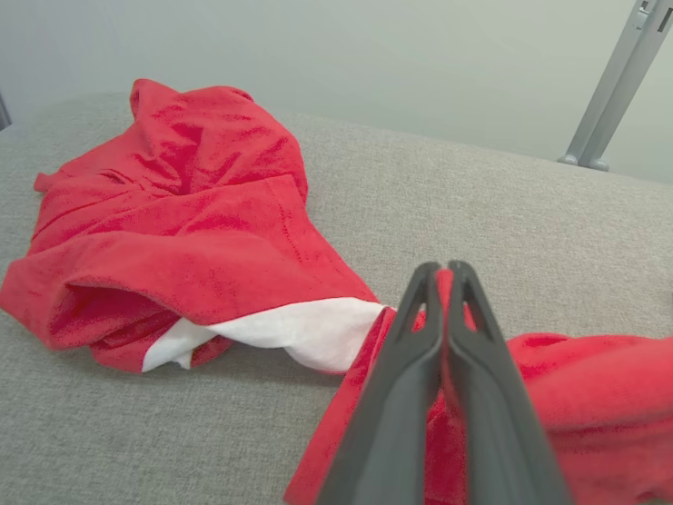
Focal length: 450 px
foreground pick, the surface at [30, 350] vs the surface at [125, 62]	the surface at [30, 350]
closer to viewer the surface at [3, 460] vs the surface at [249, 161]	the surface at [3, 460]
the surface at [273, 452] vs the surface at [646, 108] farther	the surface at [646, 108]
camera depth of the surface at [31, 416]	218 millimetres
